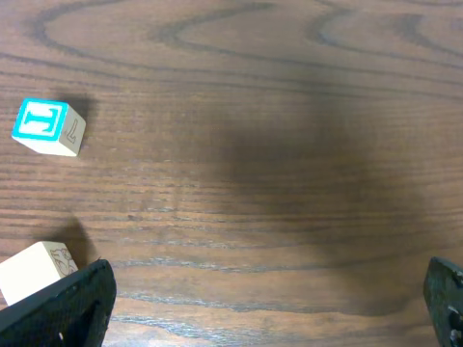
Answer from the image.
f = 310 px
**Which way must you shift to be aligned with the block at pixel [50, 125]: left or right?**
Left.

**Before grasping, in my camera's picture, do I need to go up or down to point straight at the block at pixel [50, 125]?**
Up.

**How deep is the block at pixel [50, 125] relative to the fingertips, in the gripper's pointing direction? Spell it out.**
Thirteen centimetres.

